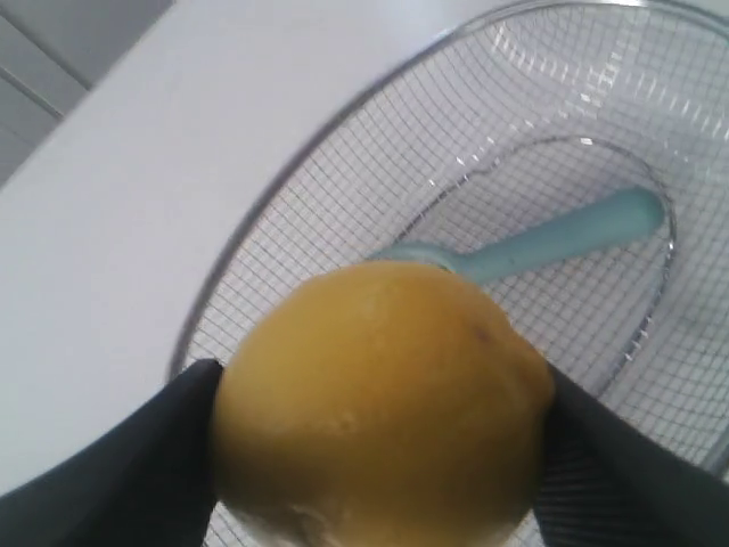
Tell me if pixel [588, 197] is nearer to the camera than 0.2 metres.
No.

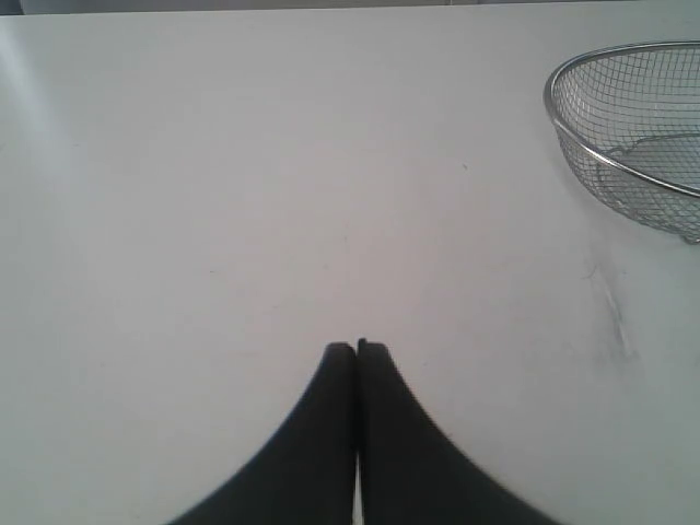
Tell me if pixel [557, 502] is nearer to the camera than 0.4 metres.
Yes.

